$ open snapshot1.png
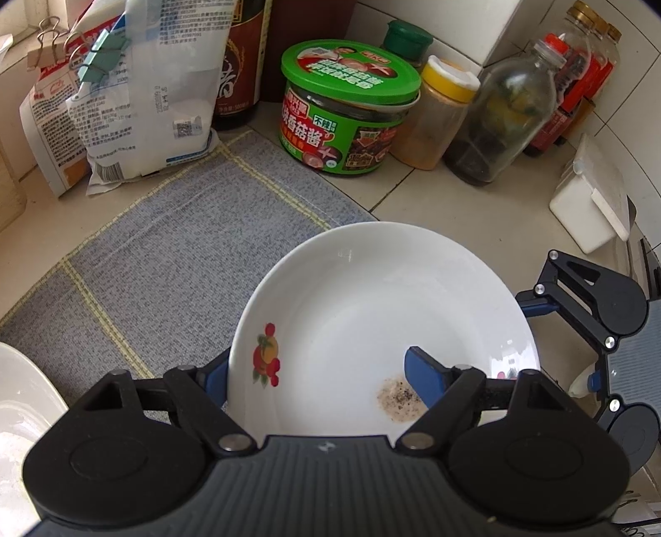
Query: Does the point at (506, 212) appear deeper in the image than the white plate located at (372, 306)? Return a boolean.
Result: true
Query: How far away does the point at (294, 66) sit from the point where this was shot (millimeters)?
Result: about 176 millimetres
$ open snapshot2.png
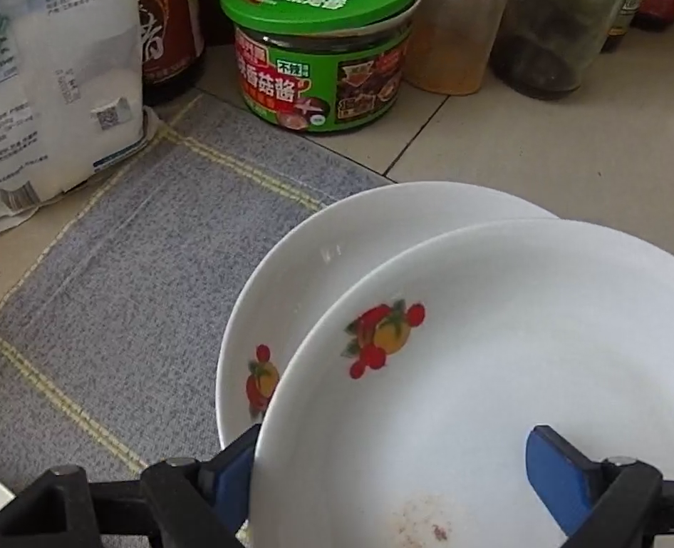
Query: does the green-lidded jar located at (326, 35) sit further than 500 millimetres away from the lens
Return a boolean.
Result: false
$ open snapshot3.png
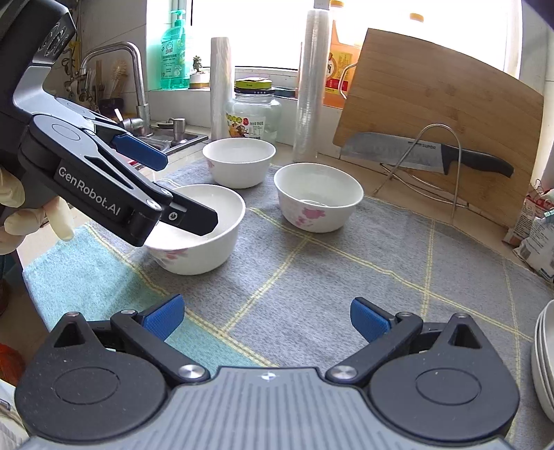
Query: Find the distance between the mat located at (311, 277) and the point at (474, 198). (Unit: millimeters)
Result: about 298 millimetres
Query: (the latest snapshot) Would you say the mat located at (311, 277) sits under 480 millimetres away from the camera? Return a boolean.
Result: true
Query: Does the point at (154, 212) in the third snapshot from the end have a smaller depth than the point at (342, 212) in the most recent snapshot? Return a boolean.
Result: true
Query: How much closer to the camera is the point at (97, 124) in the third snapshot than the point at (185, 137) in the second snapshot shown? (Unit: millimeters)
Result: 134 millimetres
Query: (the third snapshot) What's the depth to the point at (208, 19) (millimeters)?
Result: about 589 millimetres
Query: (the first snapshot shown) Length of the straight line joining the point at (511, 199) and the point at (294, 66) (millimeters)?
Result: about 256 millimetres
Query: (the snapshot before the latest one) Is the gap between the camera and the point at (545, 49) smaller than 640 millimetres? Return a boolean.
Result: true
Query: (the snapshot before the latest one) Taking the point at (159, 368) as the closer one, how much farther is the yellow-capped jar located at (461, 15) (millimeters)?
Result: about 45 millimetres
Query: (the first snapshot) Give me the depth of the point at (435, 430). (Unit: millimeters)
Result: about 63 millimetres
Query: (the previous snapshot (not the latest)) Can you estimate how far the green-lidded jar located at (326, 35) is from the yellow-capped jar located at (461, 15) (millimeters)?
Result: about 90 millimetres
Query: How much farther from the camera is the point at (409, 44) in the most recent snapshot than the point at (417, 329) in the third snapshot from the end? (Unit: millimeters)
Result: 123 millimetres
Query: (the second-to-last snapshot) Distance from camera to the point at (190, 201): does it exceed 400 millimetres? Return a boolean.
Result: false
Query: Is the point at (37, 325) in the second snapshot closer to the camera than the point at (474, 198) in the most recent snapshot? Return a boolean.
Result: true
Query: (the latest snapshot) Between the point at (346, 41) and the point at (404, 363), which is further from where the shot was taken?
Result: the point at (346, 41)
